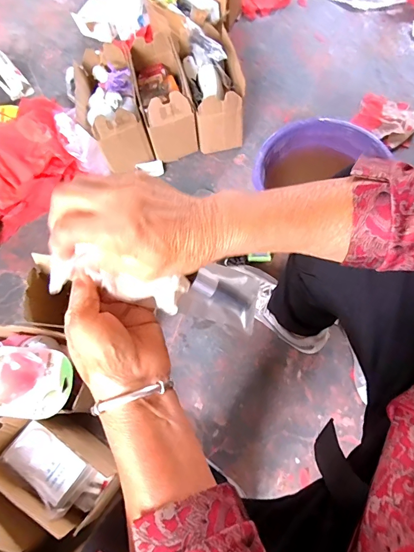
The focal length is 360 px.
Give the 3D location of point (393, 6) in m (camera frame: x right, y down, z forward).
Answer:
(0.535, -0.772, 1.033)

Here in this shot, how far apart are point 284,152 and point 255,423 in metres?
0.589

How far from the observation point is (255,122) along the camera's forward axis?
3.140ft

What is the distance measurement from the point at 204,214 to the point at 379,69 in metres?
1.017

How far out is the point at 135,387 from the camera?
0.808ft

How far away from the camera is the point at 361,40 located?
101.1cm

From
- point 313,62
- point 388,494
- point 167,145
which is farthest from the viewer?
point 313,62

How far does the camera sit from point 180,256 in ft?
0.836

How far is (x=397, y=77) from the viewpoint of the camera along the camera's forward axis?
3.216ft

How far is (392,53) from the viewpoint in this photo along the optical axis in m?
1.006

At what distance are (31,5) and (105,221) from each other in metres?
1.335

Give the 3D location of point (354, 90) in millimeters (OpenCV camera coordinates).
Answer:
(399, -504, 977)

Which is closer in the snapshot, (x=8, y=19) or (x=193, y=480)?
(x=193, y=480)

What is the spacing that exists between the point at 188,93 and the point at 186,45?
147 mm

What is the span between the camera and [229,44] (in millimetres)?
788

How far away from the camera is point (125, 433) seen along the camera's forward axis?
0.775 feet

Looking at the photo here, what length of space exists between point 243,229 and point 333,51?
39.21 inches

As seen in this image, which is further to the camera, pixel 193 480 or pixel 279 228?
pixel 279 228

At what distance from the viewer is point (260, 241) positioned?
0.275 m

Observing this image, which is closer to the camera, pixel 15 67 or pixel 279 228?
pixel 279 228

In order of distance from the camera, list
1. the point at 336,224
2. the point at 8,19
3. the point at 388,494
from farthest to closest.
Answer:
the point at 8,19 > the point at 336,224 > the point at 388,494

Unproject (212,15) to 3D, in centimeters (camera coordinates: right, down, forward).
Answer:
(1.2, -62.6, 87.0)

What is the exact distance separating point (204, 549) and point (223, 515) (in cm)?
2.4
